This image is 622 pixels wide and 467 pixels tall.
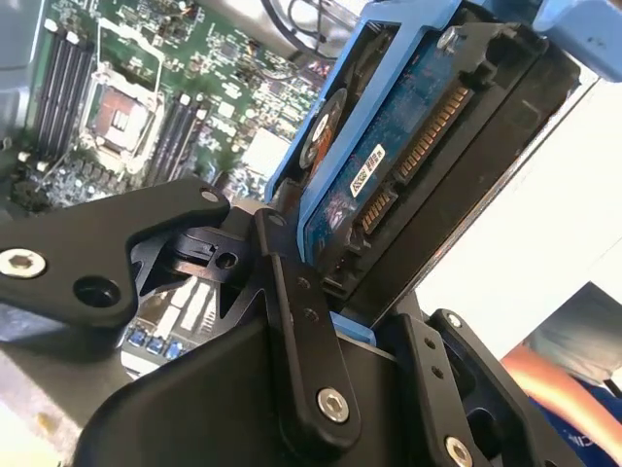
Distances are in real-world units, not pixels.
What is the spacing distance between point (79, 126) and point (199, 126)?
13.7 centimetres

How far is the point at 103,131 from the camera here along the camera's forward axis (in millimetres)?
427

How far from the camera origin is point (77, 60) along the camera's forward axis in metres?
0.390

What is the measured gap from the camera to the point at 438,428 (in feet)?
0.240

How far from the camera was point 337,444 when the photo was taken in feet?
0.199

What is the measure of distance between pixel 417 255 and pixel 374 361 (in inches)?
1.14

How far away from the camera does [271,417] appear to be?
0.218ft

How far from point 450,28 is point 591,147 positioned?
44.3 cm

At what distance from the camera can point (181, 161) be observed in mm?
440

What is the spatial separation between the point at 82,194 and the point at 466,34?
488mm

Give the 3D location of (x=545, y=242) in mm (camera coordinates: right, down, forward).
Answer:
(309, 14, 499)

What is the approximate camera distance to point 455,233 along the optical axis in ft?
0.316

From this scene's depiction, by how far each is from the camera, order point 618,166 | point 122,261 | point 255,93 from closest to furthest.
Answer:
1. point 122,261
2. point 255,93
3. point 618,166

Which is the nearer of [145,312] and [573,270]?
[145,312]

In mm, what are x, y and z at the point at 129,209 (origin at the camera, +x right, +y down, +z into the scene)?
(-41, -5, 88)

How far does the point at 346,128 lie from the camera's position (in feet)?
0.423

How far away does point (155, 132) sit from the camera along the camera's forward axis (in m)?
0.425

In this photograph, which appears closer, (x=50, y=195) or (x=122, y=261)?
(x=122, y=261)

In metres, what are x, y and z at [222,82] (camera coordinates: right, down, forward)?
(-0.091, -0.156, 0.400)

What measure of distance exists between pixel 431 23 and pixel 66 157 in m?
0.465

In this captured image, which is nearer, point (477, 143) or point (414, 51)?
point (477, 143)

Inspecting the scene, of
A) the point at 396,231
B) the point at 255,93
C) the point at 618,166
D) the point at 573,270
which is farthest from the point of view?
the point at 573,270

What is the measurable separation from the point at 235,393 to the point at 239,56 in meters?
0.387
